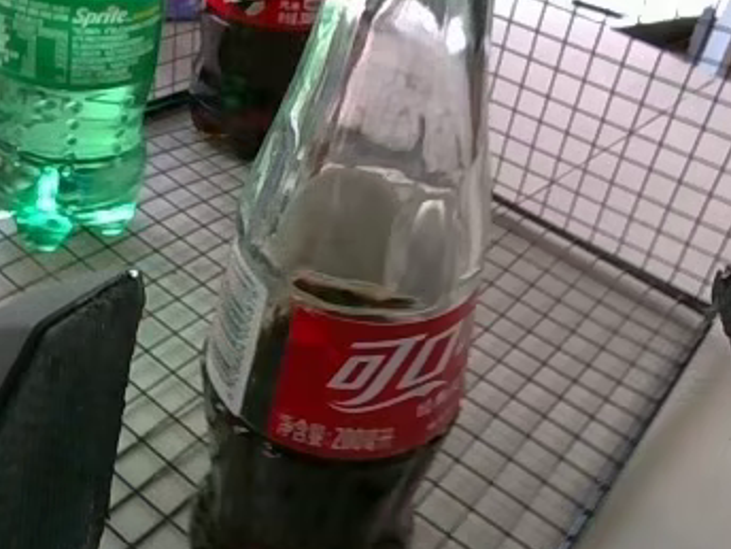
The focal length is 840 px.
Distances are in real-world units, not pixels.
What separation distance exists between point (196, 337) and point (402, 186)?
0.528 ft

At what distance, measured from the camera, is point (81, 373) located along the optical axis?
0.262 feet

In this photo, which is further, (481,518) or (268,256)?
(481,518)

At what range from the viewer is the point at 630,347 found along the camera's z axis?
0.326 metres

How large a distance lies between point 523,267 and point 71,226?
184 mm

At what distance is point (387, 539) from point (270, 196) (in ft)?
0.305

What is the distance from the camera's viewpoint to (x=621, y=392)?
304 mm

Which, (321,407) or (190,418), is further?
(190,418)

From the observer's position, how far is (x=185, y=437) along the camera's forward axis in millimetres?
254

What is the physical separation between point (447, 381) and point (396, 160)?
0.162 ft

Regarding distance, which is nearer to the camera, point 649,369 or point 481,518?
point 481,518

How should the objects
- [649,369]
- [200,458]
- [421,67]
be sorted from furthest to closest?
[649,369], [200,458], [421,67]

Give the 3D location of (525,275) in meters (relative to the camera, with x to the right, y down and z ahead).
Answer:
(0.067, 0.000, 0.352)

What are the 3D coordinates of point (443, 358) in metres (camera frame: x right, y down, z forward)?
(0.015, 0.016, 0.164)

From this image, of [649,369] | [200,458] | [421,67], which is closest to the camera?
[421,67]

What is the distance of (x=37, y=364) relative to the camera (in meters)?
0.071

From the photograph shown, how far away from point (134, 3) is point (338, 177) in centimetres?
14.6

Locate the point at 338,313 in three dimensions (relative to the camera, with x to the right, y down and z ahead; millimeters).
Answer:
(-5, 7, 153)

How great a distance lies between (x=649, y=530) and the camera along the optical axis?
0.257 m

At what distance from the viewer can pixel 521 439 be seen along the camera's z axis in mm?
277

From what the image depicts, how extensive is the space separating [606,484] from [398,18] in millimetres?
185

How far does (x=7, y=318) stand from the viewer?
0.078m

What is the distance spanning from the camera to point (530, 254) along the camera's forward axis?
366mm
